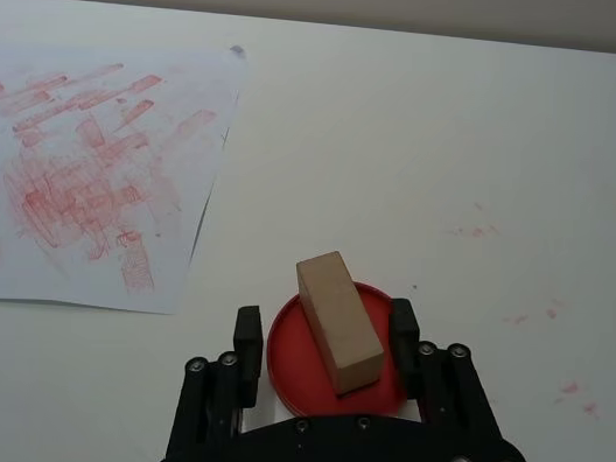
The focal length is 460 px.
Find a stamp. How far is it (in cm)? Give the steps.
Location: (338, 313)
Edges: (315, 257), (365, 387)
Span in the image = √((365 − 315)² + (387 − 257)²) = 139 px
Physical span ≈ 5.1 cm
Depth = focal length × physical span / span in the image = 460 × 5.1 / 139 = 16.9 cm
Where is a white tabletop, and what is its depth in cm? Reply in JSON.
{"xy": [502, 154], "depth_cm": 27.0}
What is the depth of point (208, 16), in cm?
35.3
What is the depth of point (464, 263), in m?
0.23
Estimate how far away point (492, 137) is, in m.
0.28
